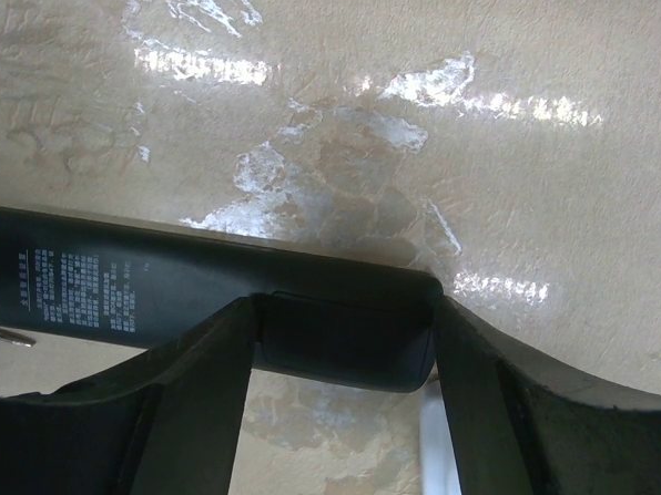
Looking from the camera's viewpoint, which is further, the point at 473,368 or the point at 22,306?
the point at 22,306

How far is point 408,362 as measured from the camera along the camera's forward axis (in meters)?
0.153

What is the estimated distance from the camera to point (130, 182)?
6.52 inches

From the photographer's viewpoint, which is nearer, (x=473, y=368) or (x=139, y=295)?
(x=473, y=368)

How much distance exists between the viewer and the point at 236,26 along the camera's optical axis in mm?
148

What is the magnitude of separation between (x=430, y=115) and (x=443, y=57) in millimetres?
19

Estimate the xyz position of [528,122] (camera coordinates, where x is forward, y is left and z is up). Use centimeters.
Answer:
(14.8, -6.8, 4.3)

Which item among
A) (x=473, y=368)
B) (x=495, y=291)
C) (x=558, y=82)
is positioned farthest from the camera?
(x=495, y=291)

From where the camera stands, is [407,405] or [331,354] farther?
[407,405]

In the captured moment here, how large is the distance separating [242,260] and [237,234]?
16 mm

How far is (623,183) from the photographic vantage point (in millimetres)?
151

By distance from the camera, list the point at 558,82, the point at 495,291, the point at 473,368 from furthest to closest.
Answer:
the point at 495,291 > the point at 558,82 > the point at 473,368

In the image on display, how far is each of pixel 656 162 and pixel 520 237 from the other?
0.172ft

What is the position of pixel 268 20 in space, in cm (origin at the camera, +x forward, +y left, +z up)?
(14.7, 2.1, 7.6)

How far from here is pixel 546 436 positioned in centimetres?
6.3

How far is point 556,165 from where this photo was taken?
15.1 centimetres

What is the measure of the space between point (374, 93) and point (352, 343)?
0.087m

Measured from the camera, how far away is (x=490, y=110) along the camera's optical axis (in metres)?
0.148

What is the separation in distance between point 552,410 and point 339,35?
0.428 ft

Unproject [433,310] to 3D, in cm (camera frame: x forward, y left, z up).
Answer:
(15.0, -3.6, -2.2)

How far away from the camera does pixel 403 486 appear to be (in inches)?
7.54

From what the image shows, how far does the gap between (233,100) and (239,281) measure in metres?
0.064

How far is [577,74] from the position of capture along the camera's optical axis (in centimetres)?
14.3
